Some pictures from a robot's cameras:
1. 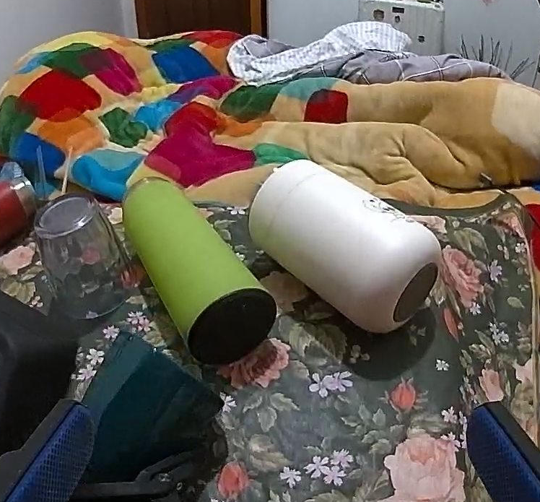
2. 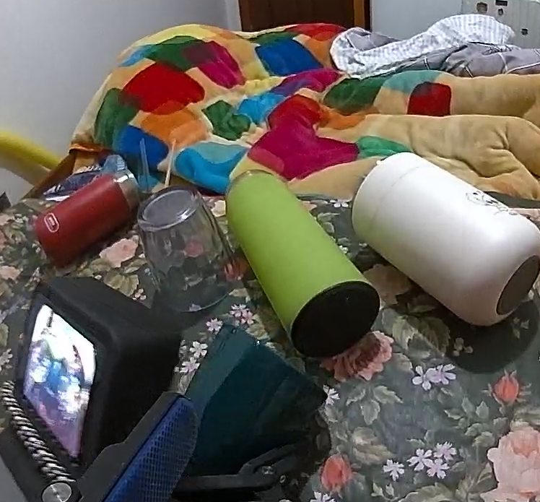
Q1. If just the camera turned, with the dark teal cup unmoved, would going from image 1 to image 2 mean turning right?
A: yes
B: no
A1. B

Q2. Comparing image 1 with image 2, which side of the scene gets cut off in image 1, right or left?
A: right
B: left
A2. B

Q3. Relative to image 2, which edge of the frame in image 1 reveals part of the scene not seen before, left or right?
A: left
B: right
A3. B

